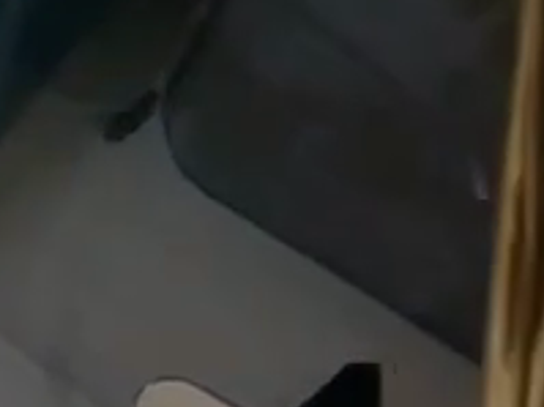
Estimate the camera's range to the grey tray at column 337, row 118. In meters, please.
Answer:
0.205 meters
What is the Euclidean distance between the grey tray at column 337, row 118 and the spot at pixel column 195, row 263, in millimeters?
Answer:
58 millimeters
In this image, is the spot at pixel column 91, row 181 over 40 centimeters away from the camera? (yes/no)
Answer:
No
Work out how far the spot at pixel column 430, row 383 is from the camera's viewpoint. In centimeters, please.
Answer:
23.3 centimeters
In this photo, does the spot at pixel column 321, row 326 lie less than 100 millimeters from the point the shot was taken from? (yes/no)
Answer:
No
